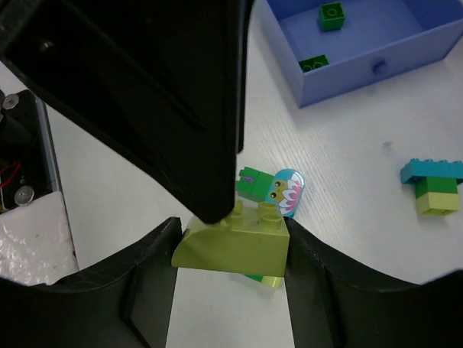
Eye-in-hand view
- Which of the green lego located at 248,243 and the green brick located at 433,184 sits nearer to my fingertips?
- The green lego is the nearer one.
